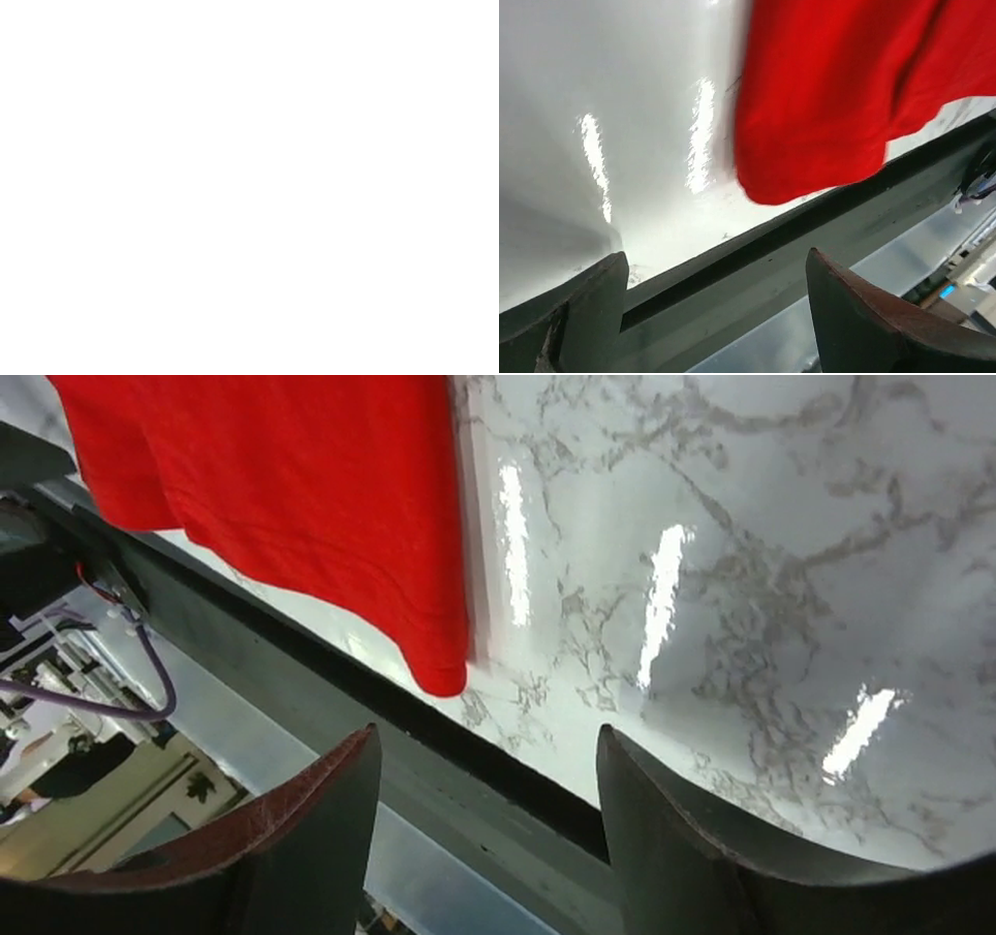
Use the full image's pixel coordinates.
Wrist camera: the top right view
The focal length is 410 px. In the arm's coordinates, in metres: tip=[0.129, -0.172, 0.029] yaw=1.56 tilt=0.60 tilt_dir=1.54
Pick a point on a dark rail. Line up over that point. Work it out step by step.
Dark rail: pixel (878, 196)
Where the gripper would land: (675, 211)
Error right in the image ≈ 0.165 m
Error up in the image ≈ -0.100 m, ignoring height (the point only appears above the landing spot because of the viewpoint)
Image right, in the arm's axes = (cos(yaw), sin(yaw)) = (cos(1.56), sin(1.56)) = (0.011, 1.000)
Image up, in the arm's axes = (-sin(yaw), cos(yaw)) = (-1.000, 0.011)
Move = error right · image right + error up · image up = 0.165 · (0.011, 1.000) + (-0.100) · (-1.000, 0.011) = (0.102, 0.164) m
Goal = tip + move = (0.129, -0.172) + (0.102, 0.164) = (0.231, -0.008) m
Distance to move = √(0.102² + 0.164²) = 0.193 m
Lined up already (within 0.02 m)? 0.193 ≥ 0.02, so no
